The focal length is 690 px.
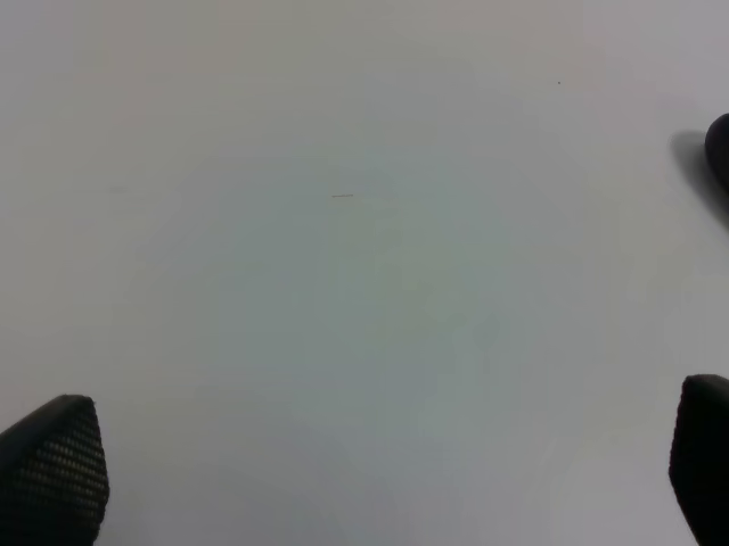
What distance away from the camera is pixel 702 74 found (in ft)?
1.764

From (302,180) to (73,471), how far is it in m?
0.356

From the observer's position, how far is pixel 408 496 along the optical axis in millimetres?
347

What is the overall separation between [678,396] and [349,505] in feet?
0.629

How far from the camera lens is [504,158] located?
477 mm

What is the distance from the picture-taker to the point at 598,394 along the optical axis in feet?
1.264

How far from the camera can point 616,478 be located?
1.182ft

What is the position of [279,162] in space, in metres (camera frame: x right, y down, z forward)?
(-0.059, -0.075, 0.461)

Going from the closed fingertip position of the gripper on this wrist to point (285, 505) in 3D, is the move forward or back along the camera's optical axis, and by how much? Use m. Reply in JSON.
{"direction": "forward", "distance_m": 0.221}

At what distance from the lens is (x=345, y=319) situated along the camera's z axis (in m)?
0.400

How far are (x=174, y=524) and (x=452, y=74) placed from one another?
0.361 meters

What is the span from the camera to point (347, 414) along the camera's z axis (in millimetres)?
368

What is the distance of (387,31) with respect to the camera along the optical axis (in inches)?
21.31

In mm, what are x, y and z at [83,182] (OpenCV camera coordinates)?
(-179, -58, 441)

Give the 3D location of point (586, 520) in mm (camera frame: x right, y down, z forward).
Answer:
(108, 122, 347)

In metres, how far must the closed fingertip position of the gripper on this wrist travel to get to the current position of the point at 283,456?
0.247

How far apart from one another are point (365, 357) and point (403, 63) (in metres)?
0.248

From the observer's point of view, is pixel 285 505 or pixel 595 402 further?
pixel 595 402

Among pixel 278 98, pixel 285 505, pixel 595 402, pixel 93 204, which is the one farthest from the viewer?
pixel 278 98

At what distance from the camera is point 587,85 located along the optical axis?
0.522 meters

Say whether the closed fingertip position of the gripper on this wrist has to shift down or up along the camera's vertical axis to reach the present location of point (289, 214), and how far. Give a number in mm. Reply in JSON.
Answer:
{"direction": "up", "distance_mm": 66}

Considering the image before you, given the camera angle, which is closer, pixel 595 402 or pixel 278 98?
pixel 595 402

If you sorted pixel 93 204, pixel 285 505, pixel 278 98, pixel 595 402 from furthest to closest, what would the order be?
1. pixel 278 98
2. pixel 93 204
3. pixel 595 402
4. pixel 285 505

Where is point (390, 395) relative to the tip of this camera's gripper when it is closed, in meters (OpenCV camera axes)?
(0.008, 0.038, 0.256)

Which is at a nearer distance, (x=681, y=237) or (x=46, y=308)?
(x=46, y=308)

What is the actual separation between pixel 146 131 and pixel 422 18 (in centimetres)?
23.4

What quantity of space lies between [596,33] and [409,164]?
213 mm
